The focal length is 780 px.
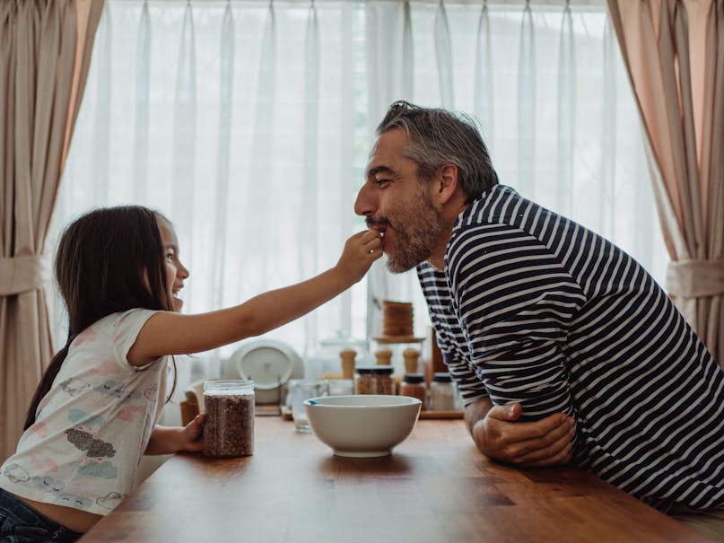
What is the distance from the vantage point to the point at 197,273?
9.65 ft

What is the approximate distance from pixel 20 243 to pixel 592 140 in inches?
87.3

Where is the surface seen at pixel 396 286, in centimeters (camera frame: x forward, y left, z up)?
(298, -13, -6)

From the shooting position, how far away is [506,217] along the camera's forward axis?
50.9 inches

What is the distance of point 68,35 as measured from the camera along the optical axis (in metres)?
2.91

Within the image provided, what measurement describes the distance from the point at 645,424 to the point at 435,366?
1.21 meters

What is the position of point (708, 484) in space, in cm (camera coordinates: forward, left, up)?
(128, -57, -35)

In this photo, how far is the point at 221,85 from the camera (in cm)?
301

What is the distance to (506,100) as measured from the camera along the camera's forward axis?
10.0ft

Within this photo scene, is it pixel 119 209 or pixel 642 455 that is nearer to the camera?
pixel 642 455

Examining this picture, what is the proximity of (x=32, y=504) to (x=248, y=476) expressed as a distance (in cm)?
44

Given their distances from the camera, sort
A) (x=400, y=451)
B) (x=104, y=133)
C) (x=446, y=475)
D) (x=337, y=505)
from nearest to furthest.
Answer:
(x=337, y=505), (x=446, y=475), (x=400, y=451), (x=104, y=133)

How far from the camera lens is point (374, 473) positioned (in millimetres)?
1252

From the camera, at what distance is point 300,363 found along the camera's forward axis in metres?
2.75

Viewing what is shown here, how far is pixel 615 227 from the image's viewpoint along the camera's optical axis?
3056 mm

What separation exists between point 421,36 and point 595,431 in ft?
6.93

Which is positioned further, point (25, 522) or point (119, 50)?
point (119, 50)

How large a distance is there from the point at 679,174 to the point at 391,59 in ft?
3.84

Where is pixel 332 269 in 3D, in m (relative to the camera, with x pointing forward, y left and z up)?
(1.47, 0.06, 0.00)

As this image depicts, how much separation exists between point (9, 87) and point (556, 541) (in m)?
2.76

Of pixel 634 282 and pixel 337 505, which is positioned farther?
pixel 634 282

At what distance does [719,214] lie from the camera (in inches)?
116

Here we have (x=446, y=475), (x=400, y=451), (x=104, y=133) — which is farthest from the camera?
(x=104, y=133)
